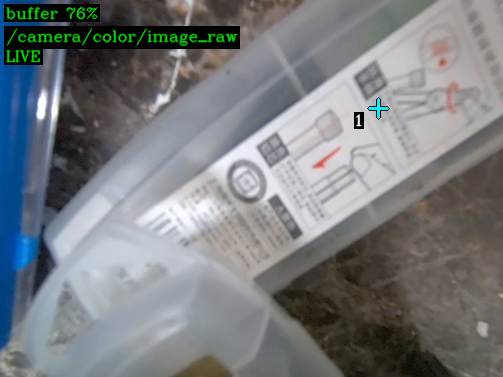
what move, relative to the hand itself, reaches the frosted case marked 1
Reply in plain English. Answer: The move is 17 millimeters right, 74 millimeters up and 0 millimeters forward.
